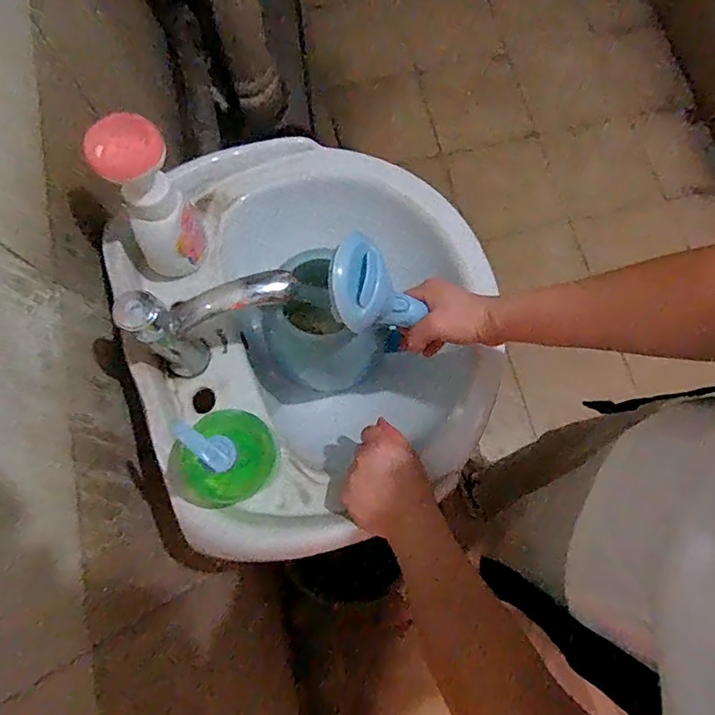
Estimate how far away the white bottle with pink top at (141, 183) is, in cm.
51.8
